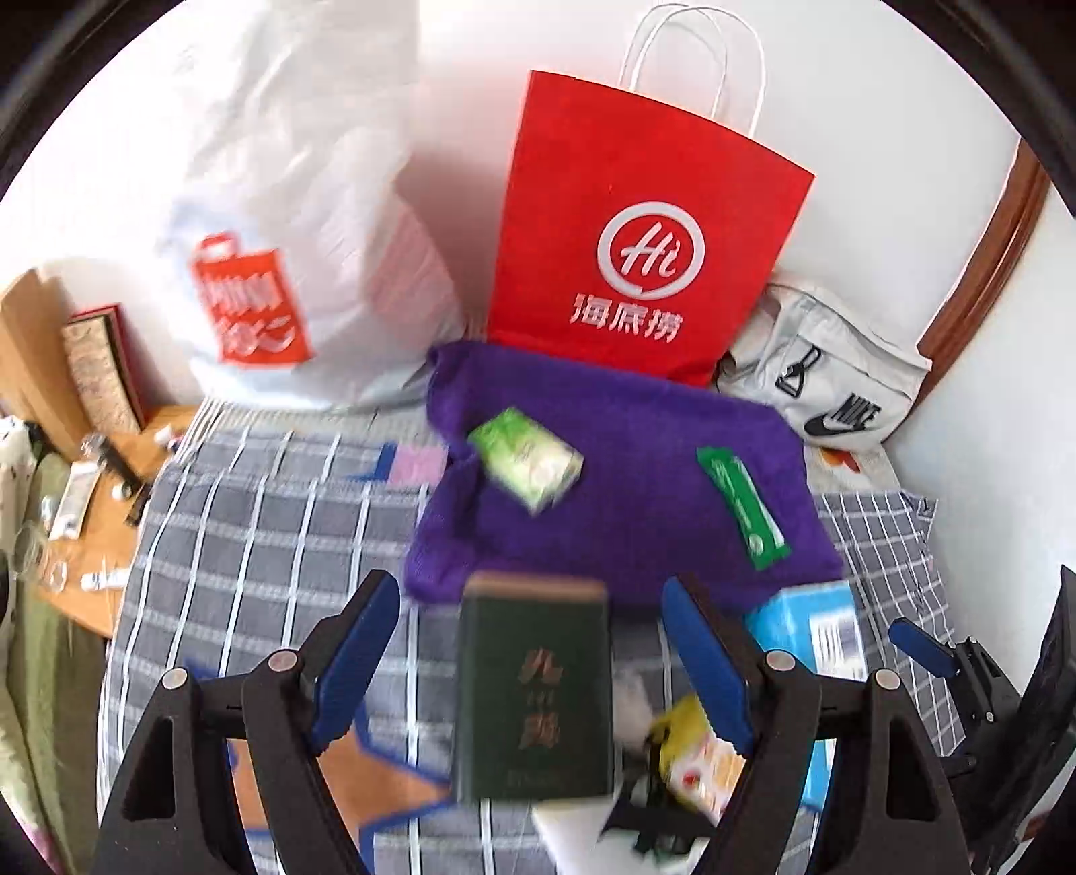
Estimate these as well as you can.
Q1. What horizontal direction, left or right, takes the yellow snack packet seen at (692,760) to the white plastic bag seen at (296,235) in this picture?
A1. left

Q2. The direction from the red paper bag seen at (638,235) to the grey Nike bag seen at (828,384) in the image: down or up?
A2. down

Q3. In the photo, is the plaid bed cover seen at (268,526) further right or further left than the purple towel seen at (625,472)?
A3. left

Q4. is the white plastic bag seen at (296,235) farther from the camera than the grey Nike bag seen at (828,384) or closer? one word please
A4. closer

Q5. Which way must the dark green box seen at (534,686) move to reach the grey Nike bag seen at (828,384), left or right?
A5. right

